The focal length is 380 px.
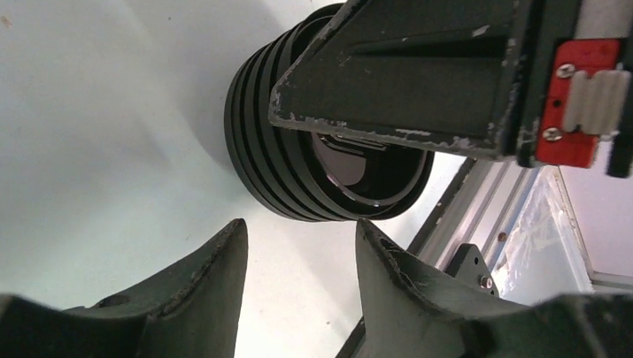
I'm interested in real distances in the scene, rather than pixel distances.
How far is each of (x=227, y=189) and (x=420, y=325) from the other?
0.137 m

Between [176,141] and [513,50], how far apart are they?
141mm

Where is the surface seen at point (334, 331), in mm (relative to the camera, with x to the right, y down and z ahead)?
(10, 90, 224)

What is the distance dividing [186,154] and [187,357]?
11.8cm

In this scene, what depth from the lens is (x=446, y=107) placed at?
0.291 ft

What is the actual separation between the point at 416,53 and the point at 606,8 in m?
0.042

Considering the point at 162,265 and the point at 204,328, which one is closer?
the point at 204,328

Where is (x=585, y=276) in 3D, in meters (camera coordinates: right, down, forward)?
(0.346, 0.126, 0.495)

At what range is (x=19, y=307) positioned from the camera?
0.110ft

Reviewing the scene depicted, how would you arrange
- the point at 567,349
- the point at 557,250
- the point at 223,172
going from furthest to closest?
the point at 557,250 → the point at 223,172 → the point at 567,349

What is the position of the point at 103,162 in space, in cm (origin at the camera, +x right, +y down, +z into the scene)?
(-8.6, -0.7, 15.0)

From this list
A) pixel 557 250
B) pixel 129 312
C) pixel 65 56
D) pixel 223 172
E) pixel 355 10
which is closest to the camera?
pixel 129 312

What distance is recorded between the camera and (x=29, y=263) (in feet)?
0.434

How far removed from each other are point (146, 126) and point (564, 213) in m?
0.479

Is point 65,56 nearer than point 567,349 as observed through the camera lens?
No

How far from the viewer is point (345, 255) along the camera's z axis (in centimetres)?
23.3

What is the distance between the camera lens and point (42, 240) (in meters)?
0.135

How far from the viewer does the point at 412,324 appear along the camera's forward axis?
0.221 feet

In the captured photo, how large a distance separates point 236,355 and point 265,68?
135 millimetres

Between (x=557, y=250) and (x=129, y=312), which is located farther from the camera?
(x=557, y=250)

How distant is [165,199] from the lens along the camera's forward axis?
16.5cm

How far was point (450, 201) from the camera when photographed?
32.1 centimetres

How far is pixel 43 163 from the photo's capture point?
0.448ft
